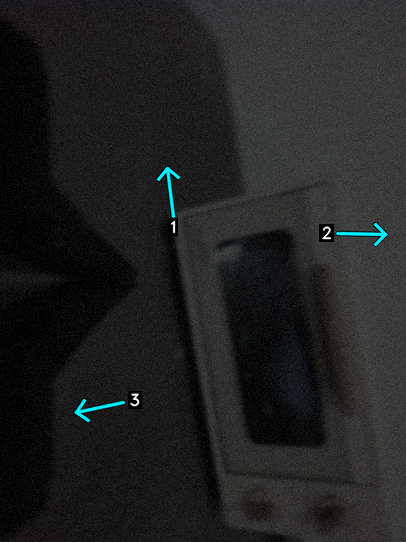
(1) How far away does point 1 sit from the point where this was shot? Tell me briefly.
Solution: The camera sees point 1 at a depth of 484 millimetres.
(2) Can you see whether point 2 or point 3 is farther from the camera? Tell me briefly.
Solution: Of the pair point 2 and point 3, the one farther out is point 2.
